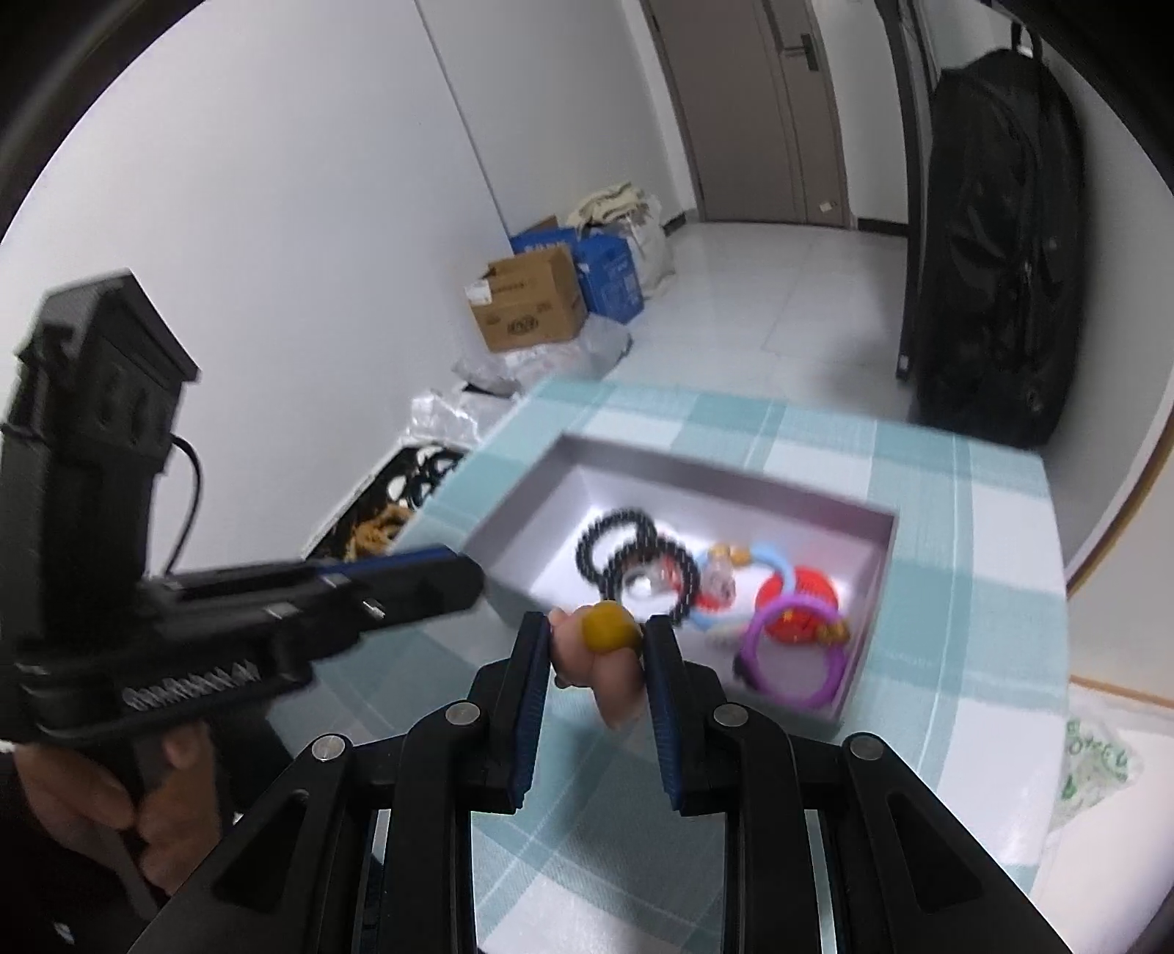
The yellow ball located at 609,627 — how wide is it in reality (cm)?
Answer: 1.4cm
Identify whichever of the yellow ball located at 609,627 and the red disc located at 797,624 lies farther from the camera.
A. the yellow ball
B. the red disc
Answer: B. the red disc
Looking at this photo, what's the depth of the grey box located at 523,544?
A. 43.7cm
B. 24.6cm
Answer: B. 24.6cm
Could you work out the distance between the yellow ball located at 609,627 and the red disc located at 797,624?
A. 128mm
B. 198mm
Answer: A. 128mm
